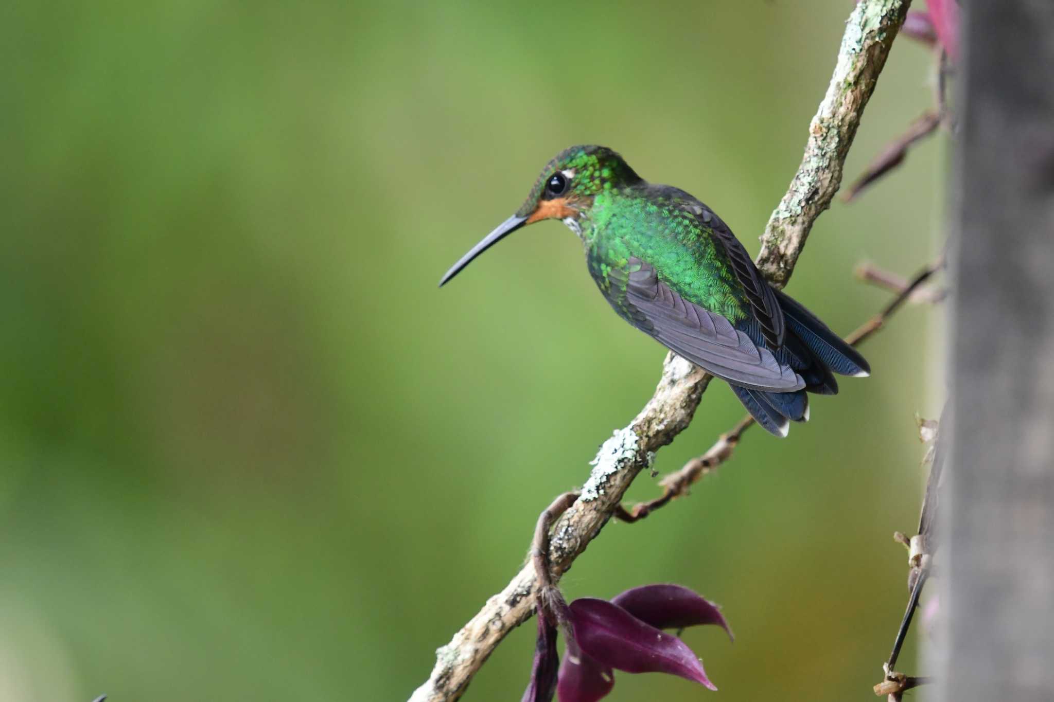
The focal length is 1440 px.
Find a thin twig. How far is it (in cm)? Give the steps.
Pixel: (915, 570)
Edge pixels: (890, 698), (945, 414)
Apparent span = √((945 − 890)² + (698 − 414)²) = 289 px
Physical span ≈ 6.8 cm
Distance = focal length × physical span / apparent span = 1440 × 6.8 / 289 = 33.9 cm
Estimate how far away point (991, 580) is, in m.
0.24
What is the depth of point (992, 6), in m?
0.24
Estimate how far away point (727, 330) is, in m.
0.36
